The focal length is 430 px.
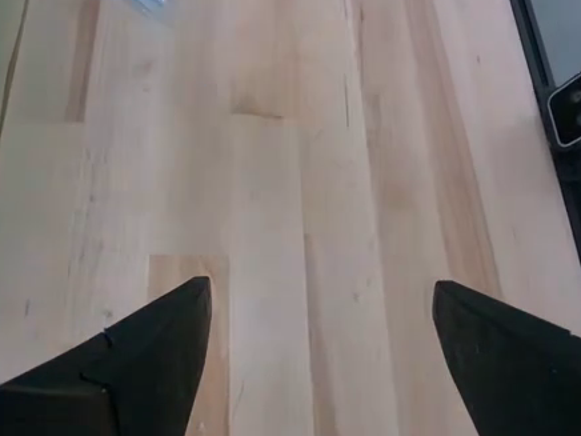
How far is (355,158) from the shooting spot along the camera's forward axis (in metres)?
0.28

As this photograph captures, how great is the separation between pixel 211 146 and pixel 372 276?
0.12 meters

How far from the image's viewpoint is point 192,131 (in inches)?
10.43

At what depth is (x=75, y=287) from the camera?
222 mm

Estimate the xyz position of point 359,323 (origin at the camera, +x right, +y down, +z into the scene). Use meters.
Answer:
(0.039, 0.059, 0.244)

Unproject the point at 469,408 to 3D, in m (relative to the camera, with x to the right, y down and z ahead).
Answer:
(0.038, 0.040, 0.091)

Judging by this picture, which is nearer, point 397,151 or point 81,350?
point 81,350

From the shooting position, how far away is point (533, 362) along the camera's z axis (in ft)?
0.23

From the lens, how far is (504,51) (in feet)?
1.10

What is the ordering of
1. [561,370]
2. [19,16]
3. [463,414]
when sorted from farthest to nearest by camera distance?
[19,16] > [463,414] > [561,370]

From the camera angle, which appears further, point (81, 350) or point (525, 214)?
point (525, 214)

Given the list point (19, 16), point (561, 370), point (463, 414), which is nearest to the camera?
point (561, 370)

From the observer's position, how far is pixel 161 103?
26.8 cm

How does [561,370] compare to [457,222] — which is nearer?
[561,370]

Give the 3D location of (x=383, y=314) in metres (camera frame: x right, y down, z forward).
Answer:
(0.053, 0.055, 0.248)

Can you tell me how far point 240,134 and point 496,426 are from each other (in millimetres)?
222

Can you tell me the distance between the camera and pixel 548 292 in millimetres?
273

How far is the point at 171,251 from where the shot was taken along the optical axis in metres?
0.24

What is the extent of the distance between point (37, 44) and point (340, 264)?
23.1 centimetres

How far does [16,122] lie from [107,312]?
4.93 inches

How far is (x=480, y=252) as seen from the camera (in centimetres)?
27.3

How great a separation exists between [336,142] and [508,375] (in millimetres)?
218

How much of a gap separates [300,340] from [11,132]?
20.2 centimetres
